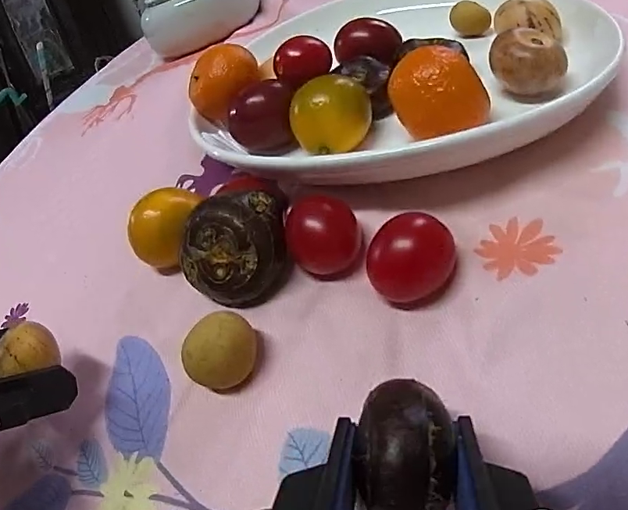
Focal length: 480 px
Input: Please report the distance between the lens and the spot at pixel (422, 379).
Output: About 5.8 in.
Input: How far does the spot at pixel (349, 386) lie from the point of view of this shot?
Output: About 6.1 in.
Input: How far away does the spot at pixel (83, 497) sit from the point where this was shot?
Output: About 6.4 in.
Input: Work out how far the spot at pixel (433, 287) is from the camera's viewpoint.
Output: About 6.4 in.
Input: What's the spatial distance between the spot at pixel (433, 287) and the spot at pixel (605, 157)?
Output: About 4.3 in.
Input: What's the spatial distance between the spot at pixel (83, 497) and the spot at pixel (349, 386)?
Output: About 4.7 in.
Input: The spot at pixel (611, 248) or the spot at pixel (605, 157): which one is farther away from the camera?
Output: The spot at pixel (605, 157).
